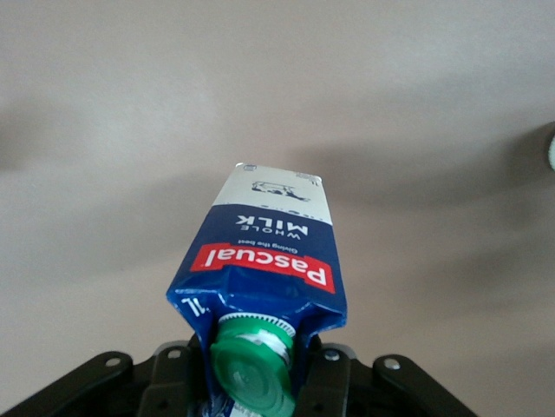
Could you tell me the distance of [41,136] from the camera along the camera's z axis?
1.418 feet

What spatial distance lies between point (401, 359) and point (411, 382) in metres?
0.011

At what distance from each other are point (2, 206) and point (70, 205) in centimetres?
9.4

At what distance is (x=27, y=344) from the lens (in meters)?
0.523

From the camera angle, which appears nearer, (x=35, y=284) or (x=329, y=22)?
(x=329, y=22)

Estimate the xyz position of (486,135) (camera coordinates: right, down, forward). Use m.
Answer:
(0.270, -0.101, 0.436)

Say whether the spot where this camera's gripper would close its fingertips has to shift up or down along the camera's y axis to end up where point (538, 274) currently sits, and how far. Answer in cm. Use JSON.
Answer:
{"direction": "down", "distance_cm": 3.1}

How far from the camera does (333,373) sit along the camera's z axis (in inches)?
4.11

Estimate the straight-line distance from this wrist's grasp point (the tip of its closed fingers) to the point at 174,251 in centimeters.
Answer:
34.6

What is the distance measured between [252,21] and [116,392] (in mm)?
407

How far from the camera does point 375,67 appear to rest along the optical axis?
1.352 feet

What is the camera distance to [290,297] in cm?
11.9

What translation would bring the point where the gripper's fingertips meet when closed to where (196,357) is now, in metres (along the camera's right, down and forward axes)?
(-0.020, -0.010, -0.043)

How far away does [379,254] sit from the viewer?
485mm

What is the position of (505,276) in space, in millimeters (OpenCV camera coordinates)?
(335, 96, 496)

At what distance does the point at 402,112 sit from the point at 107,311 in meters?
0.510

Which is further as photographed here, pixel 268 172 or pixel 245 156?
pixel 245 156

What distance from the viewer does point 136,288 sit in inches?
19.58

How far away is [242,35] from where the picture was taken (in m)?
0.400

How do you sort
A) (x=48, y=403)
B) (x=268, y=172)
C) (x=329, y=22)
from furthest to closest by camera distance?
(x=329, y=22) → (x=268, y=172) → (x=48, y=403)

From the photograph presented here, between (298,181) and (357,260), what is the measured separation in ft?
0.973

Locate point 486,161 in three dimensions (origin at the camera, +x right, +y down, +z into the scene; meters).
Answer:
(0.275, -0.068, 0.446)

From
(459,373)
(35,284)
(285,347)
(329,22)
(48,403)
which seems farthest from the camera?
(459,373)

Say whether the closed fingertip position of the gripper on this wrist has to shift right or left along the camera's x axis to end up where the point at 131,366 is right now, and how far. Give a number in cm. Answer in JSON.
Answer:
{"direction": "left", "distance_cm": 3.9}

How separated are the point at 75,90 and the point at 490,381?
29.74 inches

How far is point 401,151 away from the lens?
0.442 metres

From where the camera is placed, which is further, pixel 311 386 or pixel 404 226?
pixel 404 226
